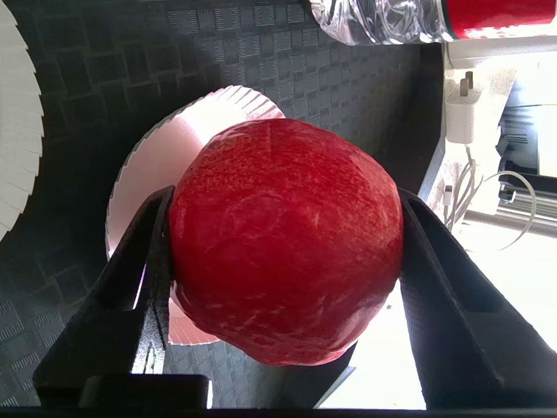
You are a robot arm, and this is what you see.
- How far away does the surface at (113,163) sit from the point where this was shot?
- 123 mm
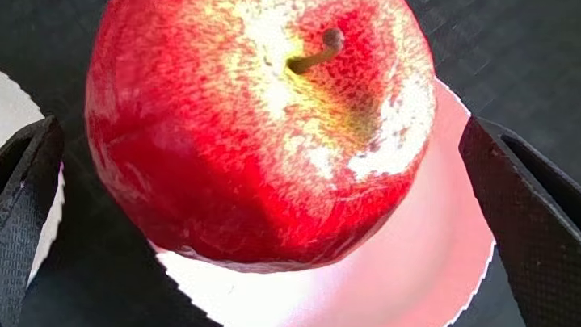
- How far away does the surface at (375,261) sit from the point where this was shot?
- 161 mm
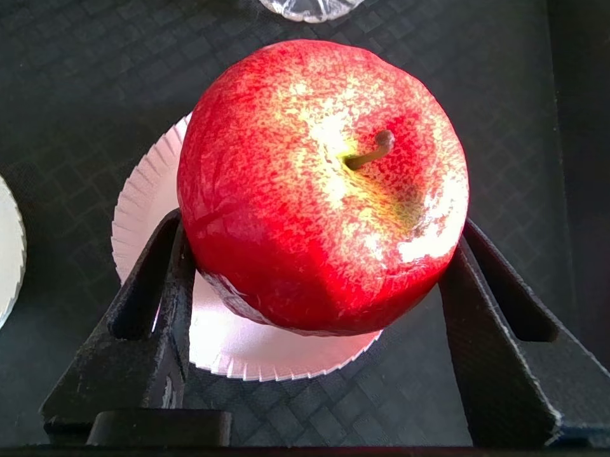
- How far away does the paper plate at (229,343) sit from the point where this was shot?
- 141 mm
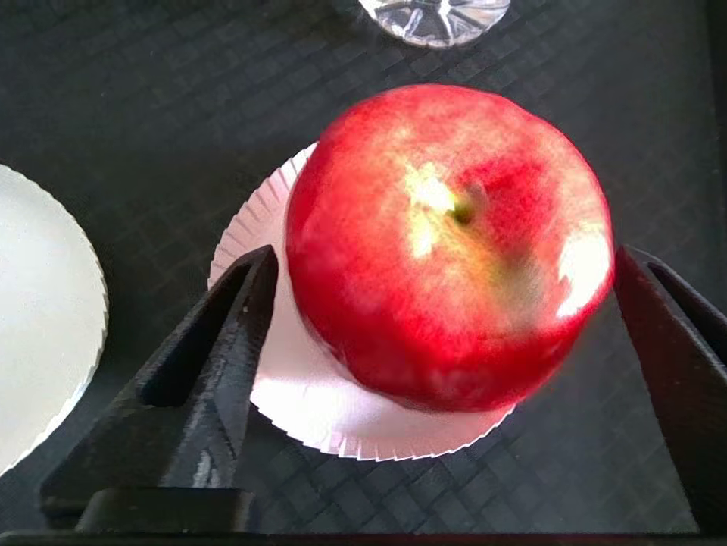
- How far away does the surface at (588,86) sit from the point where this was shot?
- 190 mm
